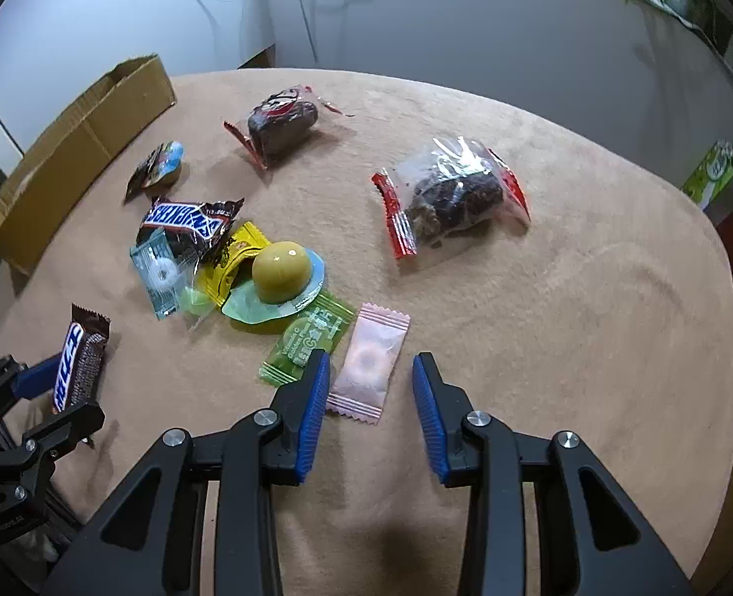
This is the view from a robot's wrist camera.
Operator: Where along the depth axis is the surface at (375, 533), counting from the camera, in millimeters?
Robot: 98 mm
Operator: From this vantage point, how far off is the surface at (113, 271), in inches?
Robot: 6.0 in
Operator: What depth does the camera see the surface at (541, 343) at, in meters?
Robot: 0.128 m
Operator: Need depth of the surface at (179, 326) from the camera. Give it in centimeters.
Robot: 13.7 cm
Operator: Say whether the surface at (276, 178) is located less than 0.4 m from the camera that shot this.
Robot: Yes
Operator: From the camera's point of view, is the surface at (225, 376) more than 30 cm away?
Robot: No
